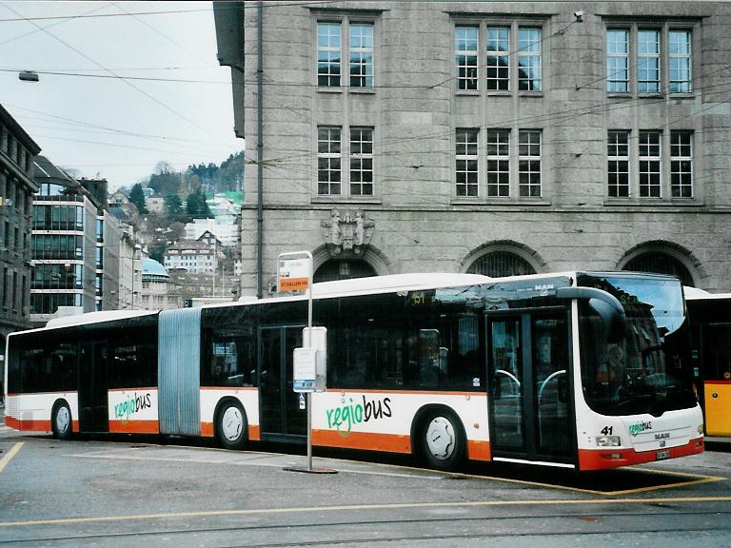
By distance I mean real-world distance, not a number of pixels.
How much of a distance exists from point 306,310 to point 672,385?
732 cm

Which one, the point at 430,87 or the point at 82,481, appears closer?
the point at 82,481

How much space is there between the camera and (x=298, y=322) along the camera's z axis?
1812 cm

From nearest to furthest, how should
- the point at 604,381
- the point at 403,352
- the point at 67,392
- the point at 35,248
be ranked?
the point at 604,381, the point at 403,352, the point at 67,392, the point at 35,248

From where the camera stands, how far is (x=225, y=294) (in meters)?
27.4

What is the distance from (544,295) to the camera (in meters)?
13.4

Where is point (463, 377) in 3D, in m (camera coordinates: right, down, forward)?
(1.53, 1.62, 14.71)

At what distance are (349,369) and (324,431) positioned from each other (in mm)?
1328

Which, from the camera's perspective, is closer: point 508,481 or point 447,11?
point 508,481

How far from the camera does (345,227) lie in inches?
1157

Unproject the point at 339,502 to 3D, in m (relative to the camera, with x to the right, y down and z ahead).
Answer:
(-0.32, 2.80, 11.47)

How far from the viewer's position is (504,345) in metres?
14.1

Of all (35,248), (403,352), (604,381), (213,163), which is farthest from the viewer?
(35,248)

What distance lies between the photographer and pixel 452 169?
30.2 m

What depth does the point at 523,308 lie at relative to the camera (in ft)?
45.2

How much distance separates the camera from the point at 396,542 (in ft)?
29.0

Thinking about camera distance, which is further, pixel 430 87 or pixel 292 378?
pixel 430 87

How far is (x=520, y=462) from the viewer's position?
13.4 meters

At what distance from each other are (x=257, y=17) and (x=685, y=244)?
1536 cm

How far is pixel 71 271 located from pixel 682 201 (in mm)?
31159

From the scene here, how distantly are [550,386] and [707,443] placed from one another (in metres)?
9.05

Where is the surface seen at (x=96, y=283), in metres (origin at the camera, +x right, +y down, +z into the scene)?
(-12.18, 0.41, 42.32)

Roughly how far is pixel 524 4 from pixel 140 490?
73.7ft
